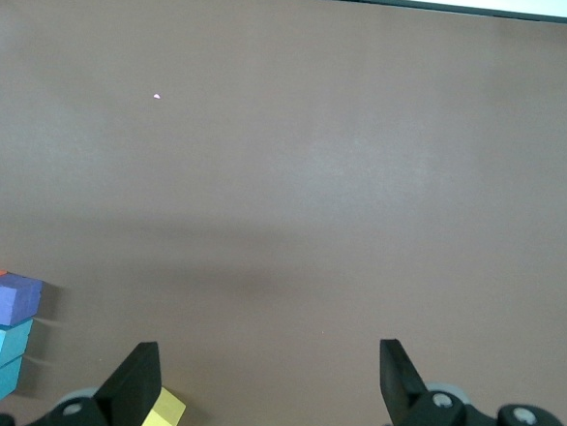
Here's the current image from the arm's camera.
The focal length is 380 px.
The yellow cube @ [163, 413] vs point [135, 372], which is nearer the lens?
Point [135, 372].
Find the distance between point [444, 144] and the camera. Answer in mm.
About 601 millimeters.
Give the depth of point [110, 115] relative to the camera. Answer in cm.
About 62.4 centimeters.
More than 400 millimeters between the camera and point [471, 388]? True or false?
True.
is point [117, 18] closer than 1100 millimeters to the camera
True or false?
True.
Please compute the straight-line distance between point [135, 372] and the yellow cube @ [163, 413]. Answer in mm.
About 546 millimeters.
